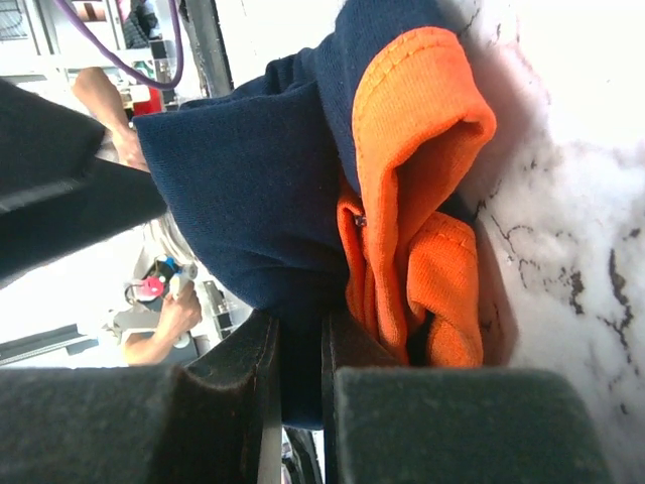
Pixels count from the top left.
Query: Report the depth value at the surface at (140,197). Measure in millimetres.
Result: approximately 160 mm
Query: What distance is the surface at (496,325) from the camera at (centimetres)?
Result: approximately 7.9 cm
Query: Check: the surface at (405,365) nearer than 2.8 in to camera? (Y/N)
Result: N
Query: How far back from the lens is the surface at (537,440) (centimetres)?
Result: approximately 3.0 cm
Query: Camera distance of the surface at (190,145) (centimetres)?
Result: approximately 9.6 cm
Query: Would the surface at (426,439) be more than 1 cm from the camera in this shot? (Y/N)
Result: Y
